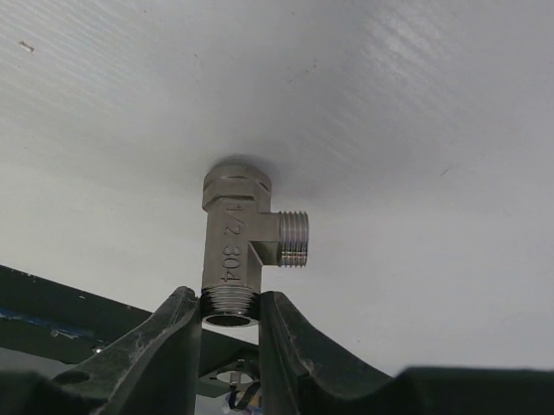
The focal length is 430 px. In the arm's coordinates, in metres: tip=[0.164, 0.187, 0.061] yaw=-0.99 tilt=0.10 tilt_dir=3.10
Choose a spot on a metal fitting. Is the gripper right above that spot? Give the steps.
Metal fitting: at (257, 237)
Going straight down, the gripper lands at: (237, 197)
Offset right in the picture ≈ 0.008 m
Offset up in the picture ≈ 0.022 m, ignoring height (the point only appears below the landing spot because of the viewpoint)
Picture right, in the arm's axes = (cos(yaw), sin(yaw)) = (cos(-0.99), sin(-0.99)) = (0.549, -0.836)
Picture up, in the arm's axes = (-sin(yaw), cos(yaw)) = (0.836, 0.549)
Move = offset right × picture right + offset up × picture up = 0.008 × (0.549, -0.836) + 0.022 × (0.836, 0.549) = (0.023, 0.005) m
New position = tip + move = (0.164, 0.187) + (0.023, 0.005) = (0.187, 0.192) m
Distance to move = √(0.023² + 0.005²) = 0.024 m
Lined up (within 0.02 m)? 0.024 ≥ 0.02, so no
